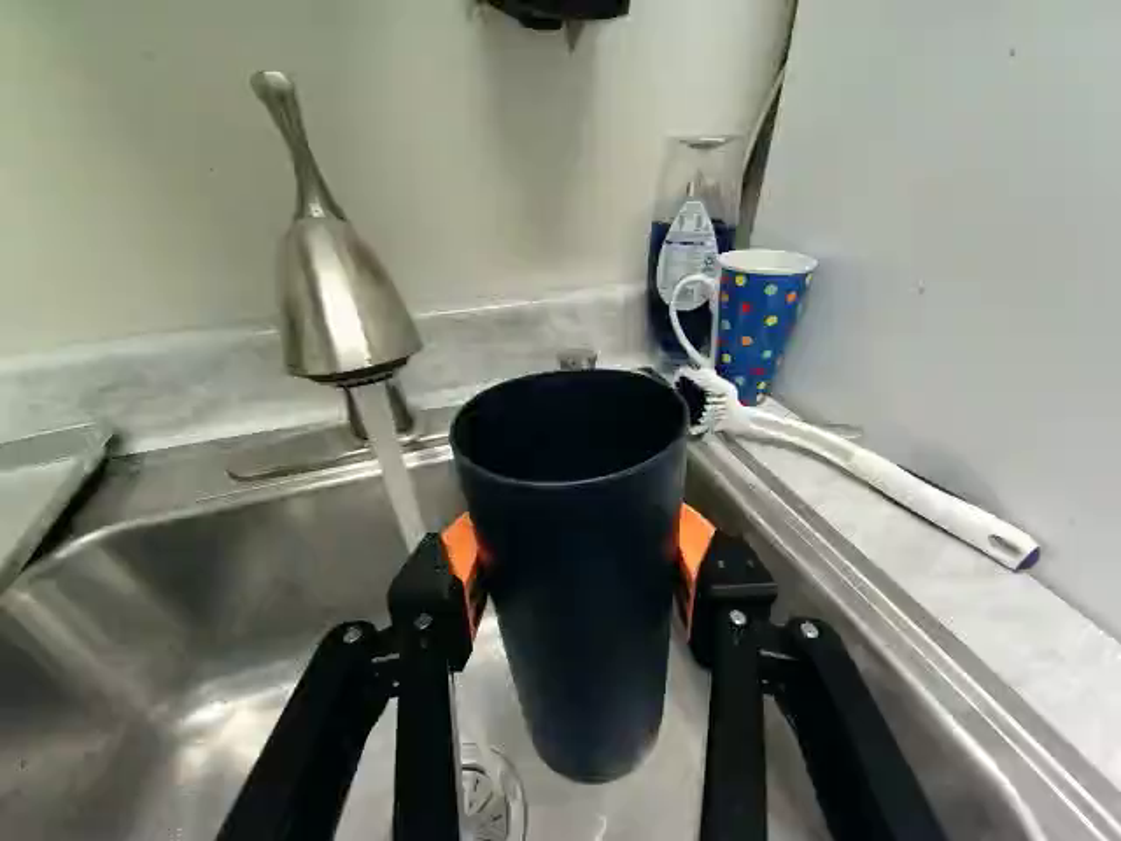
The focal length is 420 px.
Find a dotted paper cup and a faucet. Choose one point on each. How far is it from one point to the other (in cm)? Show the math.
Dotted paper cup: at (762, 325), depth: about 39.2 cm
Faucet: at (342, 305), depth: about 15.6 cm
Difference across the image: about 26.9 cm
Depth difference = 39.2 - 15.6 = 23.6 cm
Distance = sqrt(difference across the image^2 + depth difference^2) = sqrt(26.9^2 + 23.6^2) = 35.8 cm
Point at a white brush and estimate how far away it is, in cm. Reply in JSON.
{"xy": [876, 473], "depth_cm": 33.6}
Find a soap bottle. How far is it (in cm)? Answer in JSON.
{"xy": [692, 237], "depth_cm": 43.0}
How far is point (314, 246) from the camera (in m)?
0.170
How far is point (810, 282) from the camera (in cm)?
40.5
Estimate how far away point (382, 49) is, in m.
0.337
